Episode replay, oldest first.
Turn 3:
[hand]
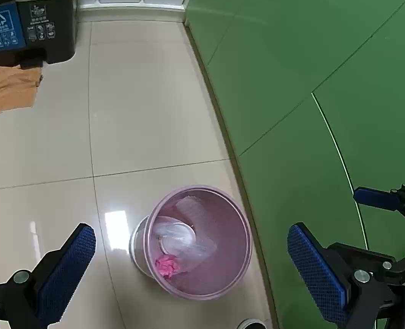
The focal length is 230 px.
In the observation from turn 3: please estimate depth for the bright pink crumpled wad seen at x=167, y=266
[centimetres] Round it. About 53 centimetres.
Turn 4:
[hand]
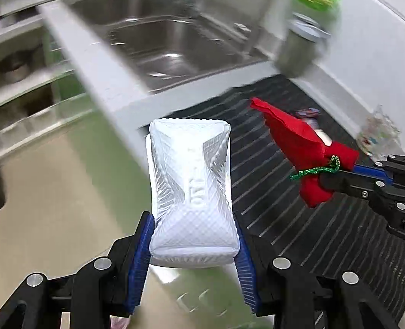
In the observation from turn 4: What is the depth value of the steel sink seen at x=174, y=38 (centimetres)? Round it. About 71 centimetres.
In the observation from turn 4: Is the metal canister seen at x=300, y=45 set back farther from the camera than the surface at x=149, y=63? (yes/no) No.
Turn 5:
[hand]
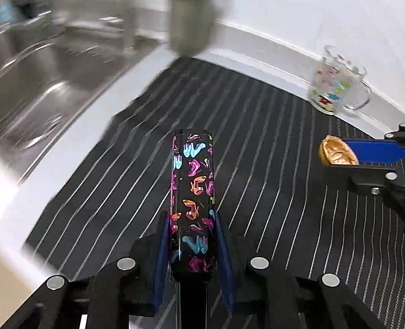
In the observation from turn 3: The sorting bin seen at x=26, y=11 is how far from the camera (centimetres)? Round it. About 46 centimetres.
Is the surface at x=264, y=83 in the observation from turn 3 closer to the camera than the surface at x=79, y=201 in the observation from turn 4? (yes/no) Yes.
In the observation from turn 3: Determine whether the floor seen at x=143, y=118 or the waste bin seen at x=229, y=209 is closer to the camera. The waste bin.
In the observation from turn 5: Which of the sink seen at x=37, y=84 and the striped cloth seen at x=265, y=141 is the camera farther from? The sink.
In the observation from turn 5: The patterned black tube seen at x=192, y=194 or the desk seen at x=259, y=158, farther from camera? The desk.
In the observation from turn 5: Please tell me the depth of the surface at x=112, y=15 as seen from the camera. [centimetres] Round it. About 38 centimetres.
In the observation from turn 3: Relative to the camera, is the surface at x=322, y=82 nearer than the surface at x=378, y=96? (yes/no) No.
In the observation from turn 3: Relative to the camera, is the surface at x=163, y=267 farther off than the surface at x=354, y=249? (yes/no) Yes.
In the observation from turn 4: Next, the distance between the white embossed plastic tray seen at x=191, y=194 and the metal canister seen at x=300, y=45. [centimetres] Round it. About 58 centimetres.
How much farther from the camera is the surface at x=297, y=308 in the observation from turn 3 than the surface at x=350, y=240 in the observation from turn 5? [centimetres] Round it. 27 centimetres.
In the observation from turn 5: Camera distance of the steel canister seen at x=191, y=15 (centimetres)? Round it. About 36 centimetres.
